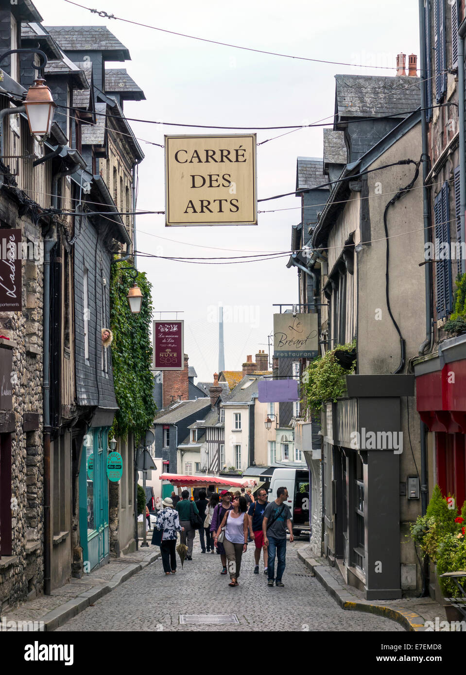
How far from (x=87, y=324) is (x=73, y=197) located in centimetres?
306

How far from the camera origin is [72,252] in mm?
16609

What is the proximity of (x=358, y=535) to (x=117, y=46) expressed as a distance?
12346mm

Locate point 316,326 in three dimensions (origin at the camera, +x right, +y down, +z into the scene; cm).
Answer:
(197, -27, 2123)

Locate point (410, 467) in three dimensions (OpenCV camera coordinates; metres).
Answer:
(2.64, 1.94, 13.37)

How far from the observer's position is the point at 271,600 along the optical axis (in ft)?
44.9

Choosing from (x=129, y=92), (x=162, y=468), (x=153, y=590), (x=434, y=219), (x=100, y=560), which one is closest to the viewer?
(x=434, y=219)

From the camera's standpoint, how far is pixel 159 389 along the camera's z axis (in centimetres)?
7931

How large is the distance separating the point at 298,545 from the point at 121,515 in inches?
288

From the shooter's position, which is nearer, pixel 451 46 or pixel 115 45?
pixel 451 46

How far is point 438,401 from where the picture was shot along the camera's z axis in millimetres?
11648

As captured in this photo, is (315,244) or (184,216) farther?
(315,244)

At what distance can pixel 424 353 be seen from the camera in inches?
521

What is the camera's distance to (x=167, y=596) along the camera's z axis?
47.5 ft

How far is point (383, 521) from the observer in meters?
13.2

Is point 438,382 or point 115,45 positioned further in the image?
point 115,45

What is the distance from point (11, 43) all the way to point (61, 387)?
5.64 meters

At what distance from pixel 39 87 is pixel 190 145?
224 cm

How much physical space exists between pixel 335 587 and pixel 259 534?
4.03 meters

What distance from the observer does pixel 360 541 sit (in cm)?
1552

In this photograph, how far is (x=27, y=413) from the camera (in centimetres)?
1295

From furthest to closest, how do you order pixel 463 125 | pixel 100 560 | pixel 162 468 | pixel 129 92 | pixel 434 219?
pixel 162 468
pixel 129 92
pixel 100 560
pixel 434 219
pixel 463 125

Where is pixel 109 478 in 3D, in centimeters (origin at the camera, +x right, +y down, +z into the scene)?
(-274, 312, 1995)
